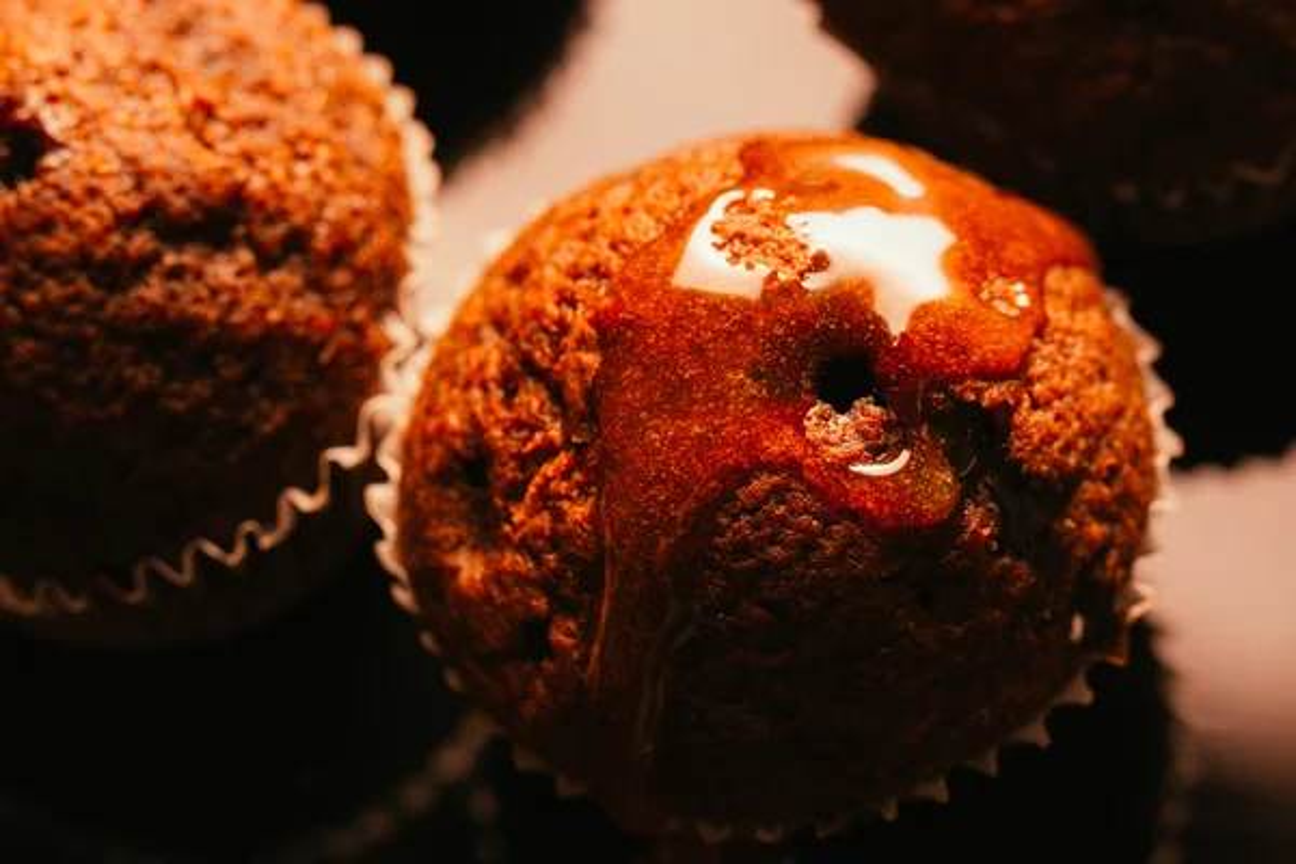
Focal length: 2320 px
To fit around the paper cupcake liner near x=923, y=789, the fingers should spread 68 mm.
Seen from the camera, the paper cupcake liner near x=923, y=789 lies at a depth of 192 mm.
